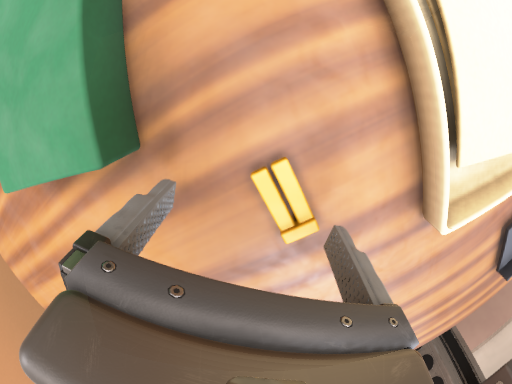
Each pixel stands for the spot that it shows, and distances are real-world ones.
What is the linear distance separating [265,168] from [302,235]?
0.06 m

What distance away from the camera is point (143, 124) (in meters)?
0.15

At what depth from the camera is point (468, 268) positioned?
215 mm

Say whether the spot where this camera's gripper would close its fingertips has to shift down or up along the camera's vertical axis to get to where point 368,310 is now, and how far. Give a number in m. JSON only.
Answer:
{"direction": "down", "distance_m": 0.024}

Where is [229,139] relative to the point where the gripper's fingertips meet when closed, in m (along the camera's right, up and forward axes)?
(-0.018, 0.054, 0.007)

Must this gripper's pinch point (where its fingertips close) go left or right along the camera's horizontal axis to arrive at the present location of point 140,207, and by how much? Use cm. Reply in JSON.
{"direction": "left", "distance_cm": 5.6}

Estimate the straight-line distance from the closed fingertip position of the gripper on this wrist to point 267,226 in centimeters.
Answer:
3.7

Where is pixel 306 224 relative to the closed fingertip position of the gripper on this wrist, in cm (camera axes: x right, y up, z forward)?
(4.0, -0.8, 1.9)

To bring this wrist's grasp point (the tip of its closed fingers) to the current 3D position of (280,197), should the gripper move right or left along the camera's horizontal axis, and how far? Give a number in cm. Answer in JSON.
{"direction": "right", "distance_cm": 1.9}

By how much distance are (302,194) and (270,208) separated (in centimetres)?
2.6

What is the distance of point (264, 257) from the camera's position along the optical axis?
7.81 inches

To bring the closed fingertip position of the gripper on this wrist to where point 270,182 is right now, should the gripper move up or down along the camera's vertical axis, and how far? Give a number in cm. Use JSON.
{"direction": "up", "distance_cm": 2.3}

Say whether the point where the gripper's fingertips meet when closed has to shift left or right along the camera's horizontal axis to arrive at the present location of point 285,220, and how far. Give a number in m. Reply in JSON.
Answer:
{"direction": "right", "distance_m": 0.024}

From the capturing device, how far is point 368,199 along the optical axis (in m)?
0.17

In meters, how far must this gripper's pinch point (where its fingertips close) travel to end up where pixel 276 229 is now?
0.04

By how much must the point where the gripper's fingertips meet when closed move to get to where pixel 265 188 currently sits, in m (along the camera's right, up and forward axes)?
(0.008, 0.019, 0.012)

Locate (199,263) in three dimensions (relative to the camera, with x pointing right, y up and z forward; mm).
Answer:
(-53, -67, 203)

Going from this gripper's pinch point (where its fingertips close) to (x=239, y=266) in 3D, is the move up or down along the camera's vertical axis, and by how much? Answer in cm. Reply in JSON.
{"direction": "down", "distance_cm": 5.2}

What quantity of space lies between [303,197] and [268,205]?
0.03 meters

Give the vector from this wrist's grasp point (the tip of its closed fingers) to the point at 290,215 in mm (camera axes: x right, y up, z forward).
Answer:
(28, -1, 22)
